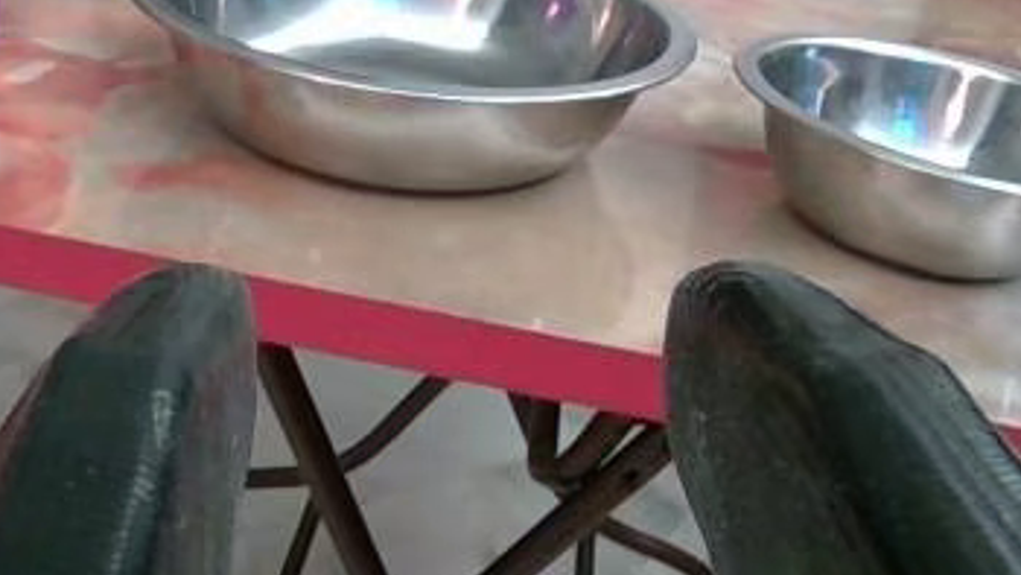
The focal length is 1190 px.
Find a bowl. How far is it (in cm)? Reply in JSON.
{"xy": [371, 51], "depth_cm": 41.8}
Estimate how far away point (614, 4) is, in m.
0.400
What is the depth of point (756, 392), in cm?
8.4
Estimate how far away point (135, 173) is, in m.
0.337
